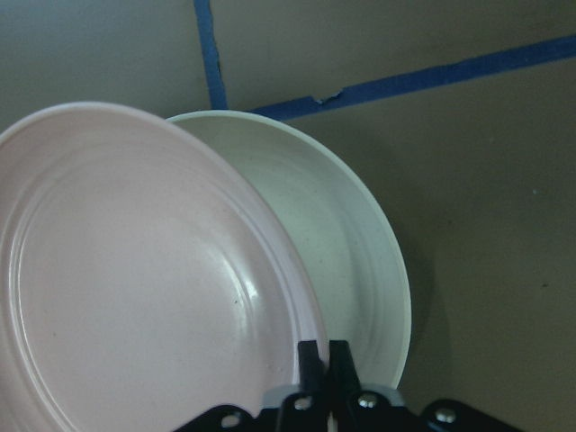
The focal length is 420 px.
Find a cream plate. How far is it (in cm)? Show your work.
Pixel: (342, 243)
Edge pixels: (237, 112), (409, 346)
Span in pixels = √((409 − 237)² + (346 − 112)²) = 290 px
True span ≈ 14.1 cm
Distance = focal length × true span / span in pixels = 420 × 14.1 / 290 = 20.4 cm
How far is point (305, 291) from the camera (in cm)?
15.8
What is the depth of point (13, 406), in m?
0.202
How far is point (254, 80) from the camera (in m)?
0.233
